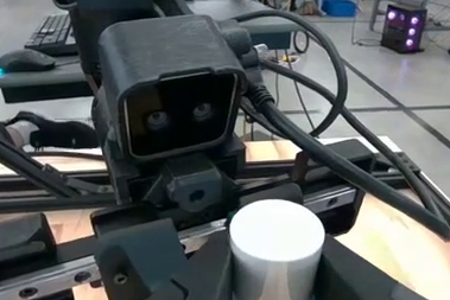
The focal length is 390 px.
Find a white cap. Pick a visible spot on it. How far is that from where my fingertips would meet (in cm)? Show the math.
Where the fingertips would meet: pixel (272, 247), depth ≈ 10.9 cm
White cap: pixel (276, 228), depth ≈ 9.3 cm
Ahead = object depth − fingertip depth = 9.3 − 10.9 = -1.6 cm
Right of the fingertips ≈ -0.1 cm
Down from the fingertips ≈ -0.7 cm
Total distance = √(ahead² + right² + down²) = √((-1.6)² + (-0.1)² + (-0.7)²) = 1.7 cm
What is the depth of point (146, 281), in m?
0.13
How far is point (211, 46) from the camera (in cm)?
13.8
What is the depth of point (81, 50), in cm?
19.2
